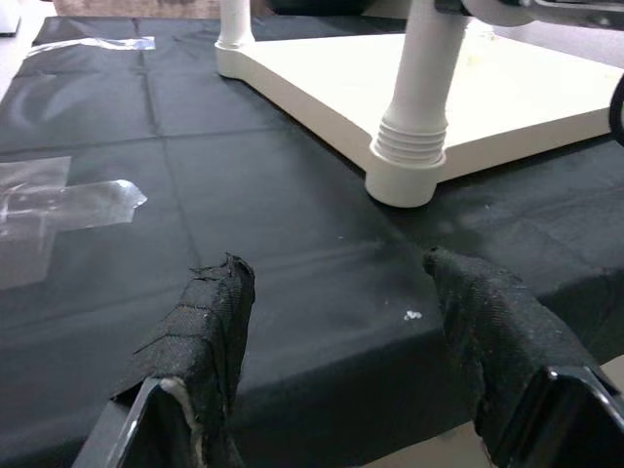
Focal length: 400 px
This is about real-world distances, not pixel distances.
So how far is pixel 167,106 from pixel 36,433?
Estimated: 34.9 cm.
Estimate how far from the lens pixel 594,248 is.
That's 27.9 cm.
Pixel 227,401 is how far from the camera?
I'd estimate 7.9 cm.
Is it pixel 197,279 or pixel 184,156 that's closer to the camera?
Pixel 197,279, I think.
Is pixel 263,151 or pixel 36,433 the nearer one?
Pixel 36,433, I think.
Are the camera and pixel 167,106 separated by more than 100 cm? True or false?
False
